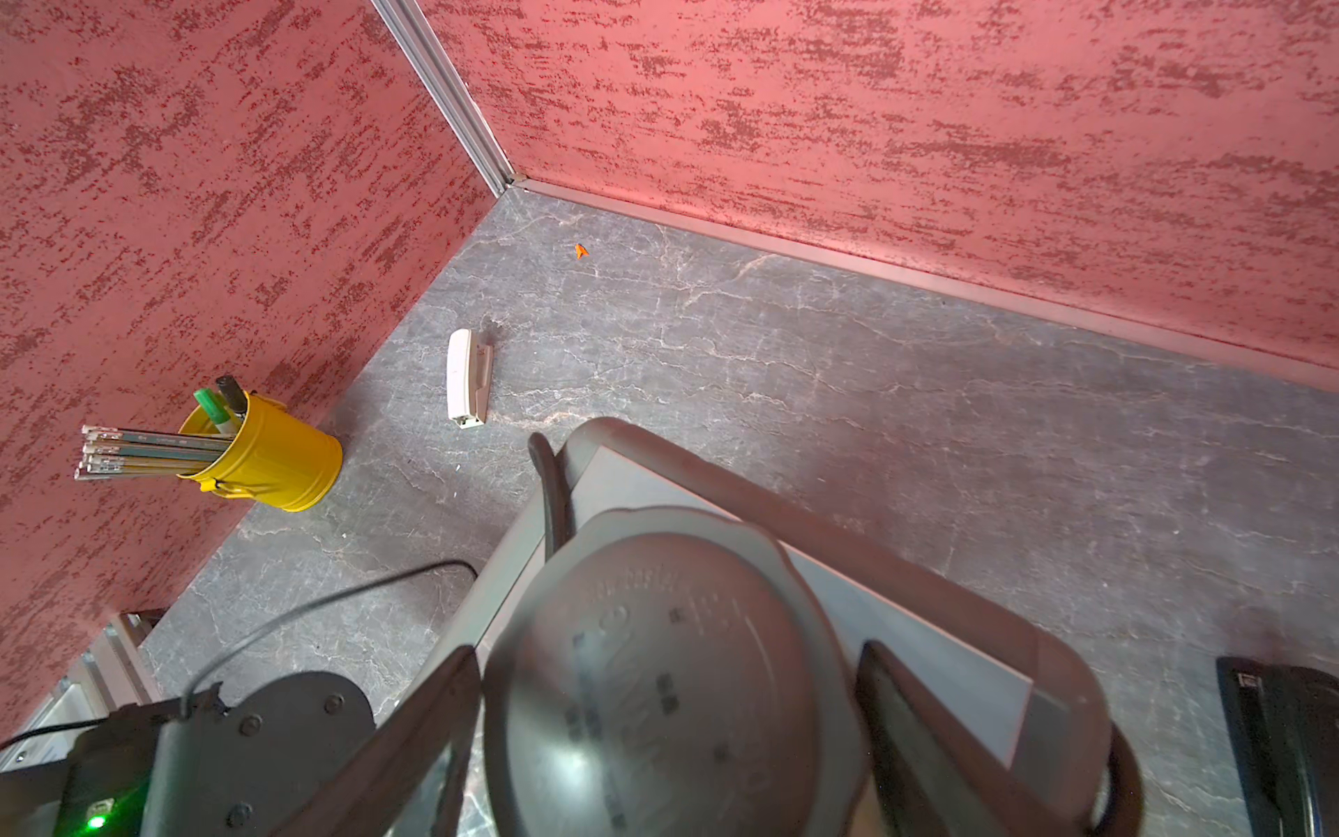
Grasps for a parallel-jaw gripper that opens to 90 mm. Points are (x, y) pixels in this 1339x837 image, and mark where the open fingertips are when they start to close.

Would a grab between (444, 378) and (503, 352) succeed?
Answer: Yes

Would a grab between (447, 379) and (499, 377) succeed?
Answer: Yes

